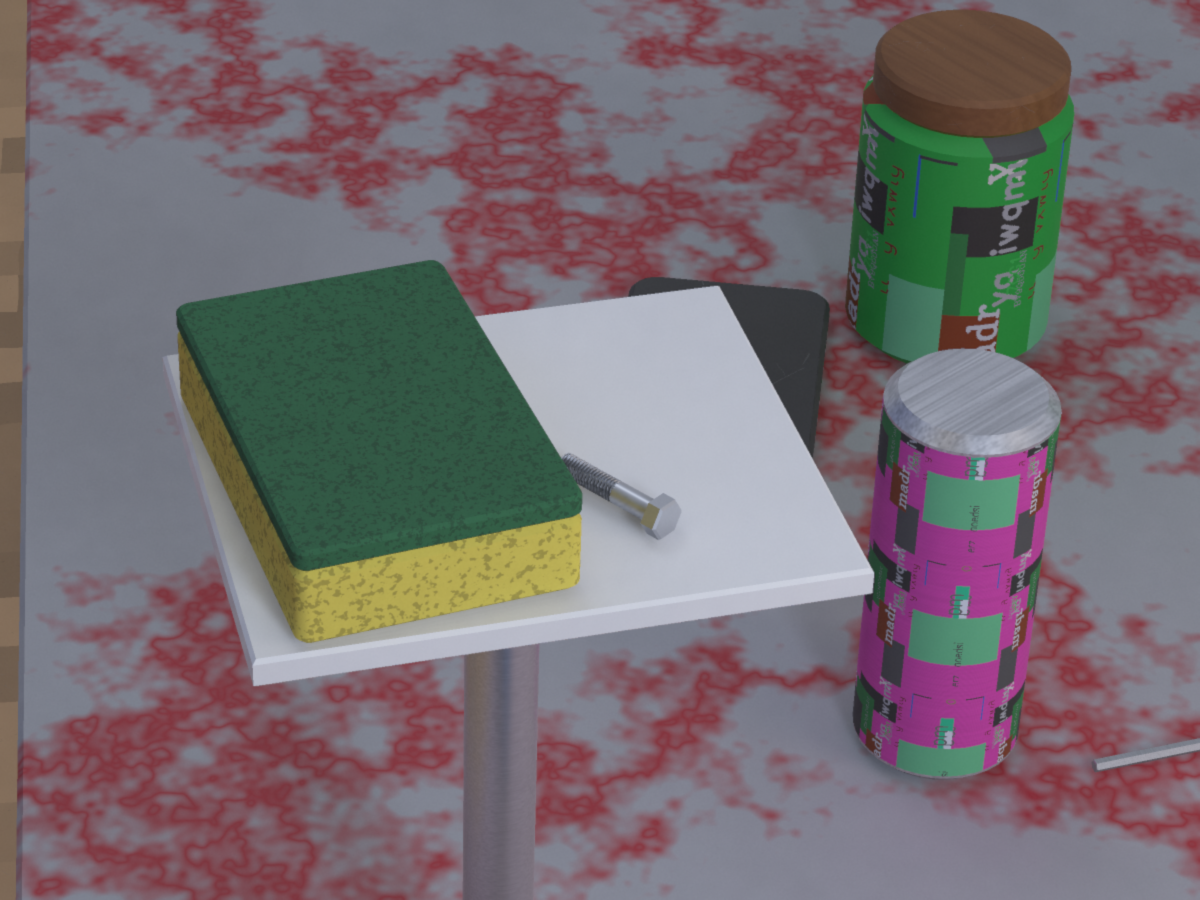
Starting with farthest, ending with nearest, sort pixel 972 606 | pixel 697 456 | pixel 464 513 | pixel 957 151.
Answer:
1. pixel 957 151
2. pixel 972 606
3. pixel 697 456
4. pixel 464 513

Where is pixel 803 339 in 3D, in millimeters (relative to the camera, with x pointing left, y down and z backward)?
(-75, -41, -1243)

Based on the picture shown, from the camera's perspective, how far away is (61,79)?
1.398 meters

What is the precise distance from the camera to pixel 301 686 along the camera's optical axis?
108.8 cm

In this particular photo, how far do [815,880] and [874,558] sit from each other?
3.92 inches

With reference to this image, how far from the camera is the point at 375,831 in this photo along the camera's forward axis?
1033 mm

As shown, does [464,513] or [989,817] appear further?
[989,817]

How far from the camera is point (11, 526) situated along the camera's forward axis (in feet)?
7.963

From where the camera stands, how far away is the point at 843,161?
136.3 centimetres

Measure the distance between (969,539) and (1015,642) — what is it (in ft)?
0.164

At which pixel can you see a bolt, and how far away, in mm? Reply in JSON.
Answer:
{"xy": [627, 497], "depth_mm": 804}

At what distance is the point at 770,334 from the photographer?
1.245 metres

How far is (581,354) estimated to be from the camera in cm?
86.5

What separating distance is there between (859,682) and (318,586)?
339 millimetres

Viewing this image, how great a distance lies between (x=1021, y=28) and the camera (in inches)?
47.94

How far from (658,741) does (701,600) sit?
29.0 cm

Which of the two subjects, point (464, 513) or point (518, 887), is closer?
point (464, 513)

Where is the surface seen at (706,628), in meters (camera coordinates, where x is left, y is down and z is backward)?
(-0.035, 0.059, -1.118)

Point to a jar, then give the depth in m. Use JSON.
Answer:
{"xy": [959, 185], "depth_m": 1.189}
